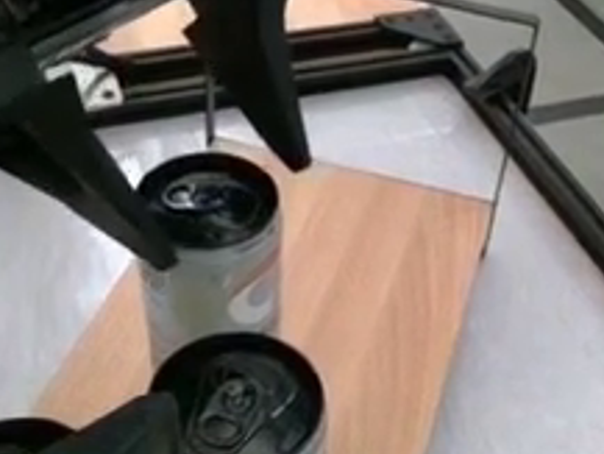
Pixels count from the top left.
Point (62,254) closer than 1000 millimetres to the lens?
Yes.
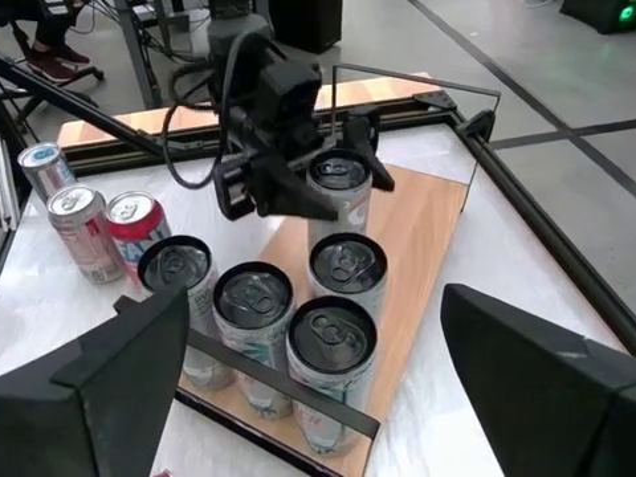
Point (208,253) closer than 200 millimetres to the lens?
No.
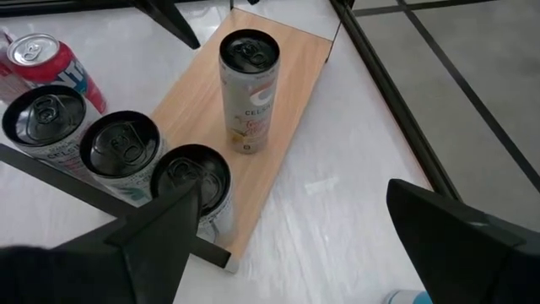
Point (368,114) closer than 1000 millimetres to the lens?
Yes.
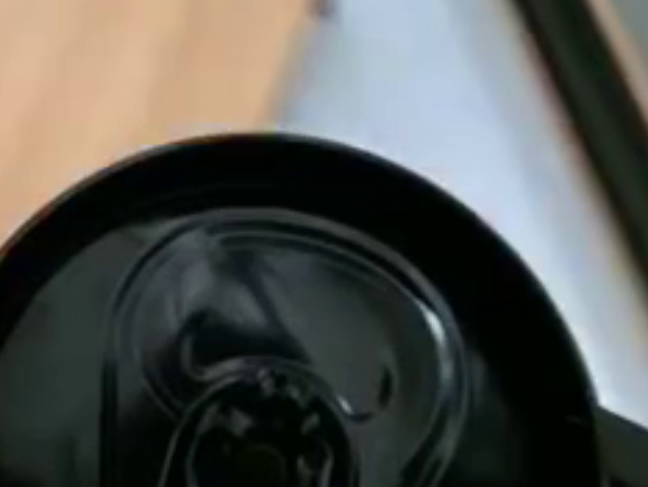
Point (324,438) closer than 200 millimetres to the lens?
Yes.
